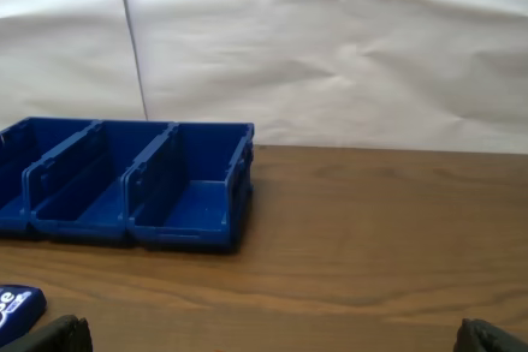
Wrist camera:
The vertical direction in the picture that takes the blue pack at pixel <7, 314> to the blue three-part tray at pixel <90, 179> is up.
From the camera's view, the hand is located, with respect to the blue pack, on the right.
the blue three-part tray at pixel <90, 179> is the destination; in depth from the camera, the blue pack goes farther
The sideways direction that takes the gripper toward the blue three-part tray at pixel <90, 179> is left.
